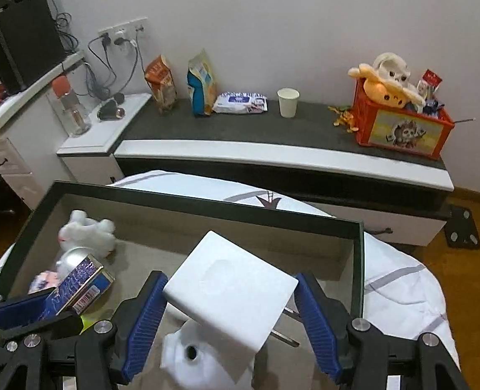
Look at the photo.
How far off is the white charger at column 229, row 297 from whoever took this picture? Tell me briefly. 0.100 m from the camera.
Let me know the depth of point column 147, row 321. Tell me briefly. The depth is 0.082 m.
Find the depth of point column 286, row 228. Tell me briefly. Roughly 0.175 m from the viewpoint.
Point column 177, row 159 — depth? Tell me briefly. Somewhere near 0.786 m.
